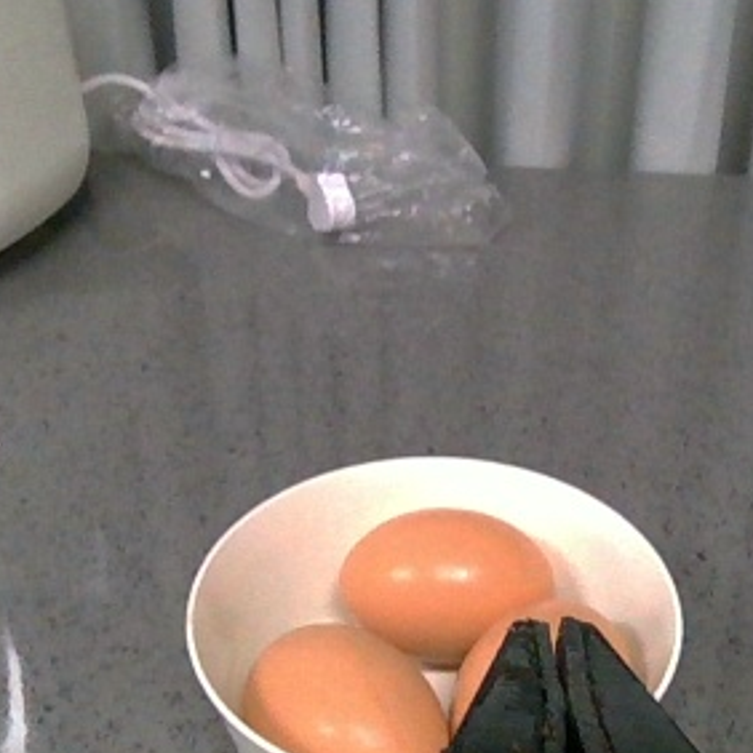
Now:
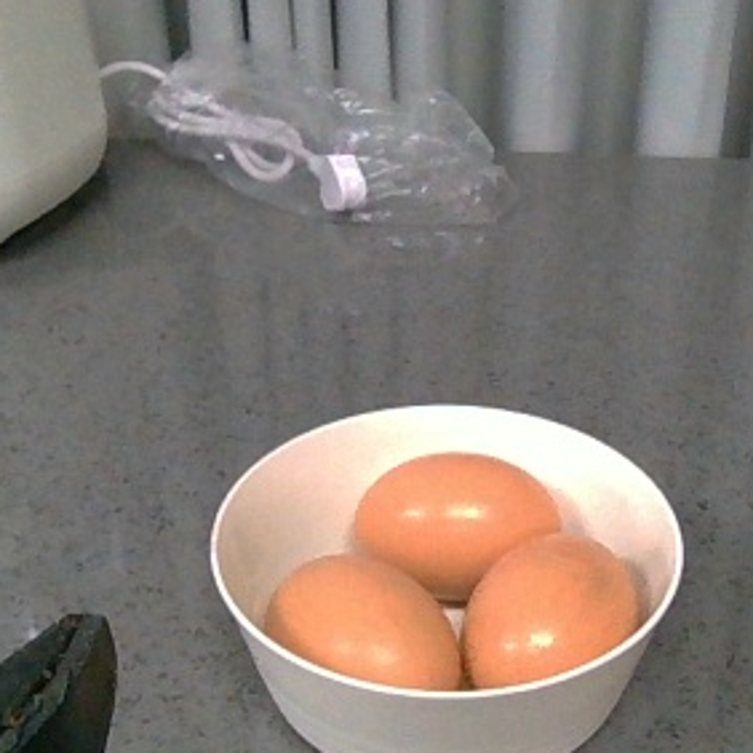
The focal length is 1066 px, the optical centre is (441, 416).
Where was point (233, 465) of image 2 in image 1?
[216, 511]
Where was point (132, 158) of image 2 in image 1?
[116, 172]
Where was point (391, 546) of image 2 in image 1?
[377, 611]
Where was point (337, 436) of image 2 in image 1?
[321, 492]
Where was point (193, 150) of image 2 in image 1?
[179, 166]
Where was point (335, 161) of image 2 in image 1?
[323, 180]
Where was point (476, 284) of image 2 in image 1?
[467, 310]
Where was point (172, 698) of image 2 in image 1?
out of view
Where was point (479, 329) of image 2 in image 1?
[470, 360]
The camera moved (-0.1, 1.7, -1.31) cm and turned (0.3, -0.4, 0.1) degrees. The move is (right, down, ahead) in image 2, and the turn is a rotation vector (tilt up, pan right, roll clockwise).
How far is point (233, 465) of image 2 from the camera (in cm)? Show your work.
Same point in image 1: (216, 511)
Lens distortion: small
With the camera's turn undone = (216, 511) rotated by (-0.3, 0.4, -0.1) degrees = (224, 517)
Disparity in y = 517 - 465 = 52 px
Pixels from centre = 517 - 416 = 101 px
Depth = (focal length * move down - pixels from centre * move ahead) / disparity = (1066 * 1.7 - 101 * (-1.31)) / 52 = (1812.2 - (-132.31)) / 52 = 1944.51 / 52 = 37.4 cm
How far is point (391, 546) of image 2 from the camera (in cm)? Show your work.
Same point in image 1: (377, 611)
Lens distortion: small
With the camera's turn undone = (377, 611) rotated by (-0.3, 0.4, -0.1) degrees = (385, 617)
Disparity in y = 617 - 546 = 71 px
Pixels from centre = 617 - 416 = 201 px
Depth = (focal length * move down - pixels from centre * move ahead) / disparity = (1066 * 1.7 - 201 * (-1.31)) / 71 = (1812.2 - (-263.31)) / 71 = 2075.51 / 71 = 29.2 cm
